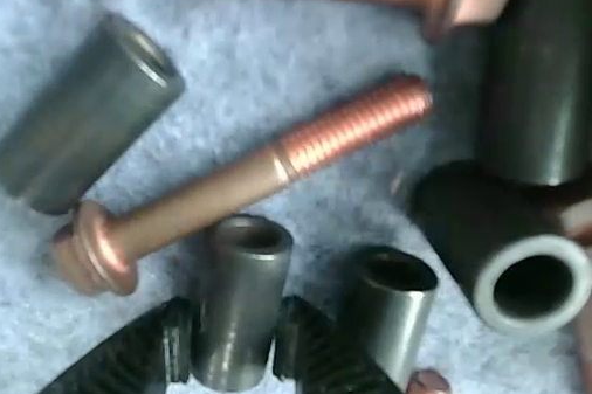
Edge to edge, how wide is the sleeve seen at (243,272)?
1.5 cm.
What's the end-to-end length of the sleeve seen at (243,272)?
3.8 cm.
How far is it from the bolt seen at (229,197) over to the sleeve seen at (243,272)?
1.4 cm.
